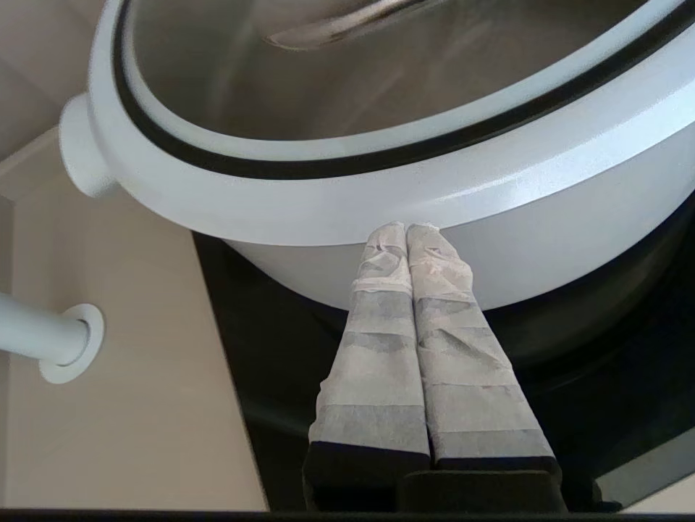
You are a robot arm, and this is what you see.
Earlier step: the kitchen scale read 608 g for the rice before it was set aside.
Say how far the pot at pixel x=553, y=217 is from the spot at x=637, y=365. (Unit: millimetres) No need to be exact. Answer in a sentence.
It's about 91 mm.
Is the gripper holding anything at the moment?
Nothing visible between its closed fingers
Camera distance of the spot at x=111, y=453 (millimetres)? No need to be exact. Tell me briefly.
Close to 287 mm.
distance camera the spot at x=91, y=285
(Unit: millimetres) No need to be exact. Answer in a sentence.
It's about 359 mm away.
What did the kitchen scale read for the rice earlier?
The scale read 608 g.
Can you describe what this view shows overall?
A large pale pot or cooker with a glass lid sits on a glossy black surface, seen at a tilt. Two gripper fingers wrapped in whitish tape reach toward its rim from the bottom of the view. On the left there is a beige surface and a white rod with a round flange.
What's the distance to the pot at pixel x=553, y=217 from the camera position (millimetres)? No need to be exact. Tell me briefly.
164 mm, roughly.
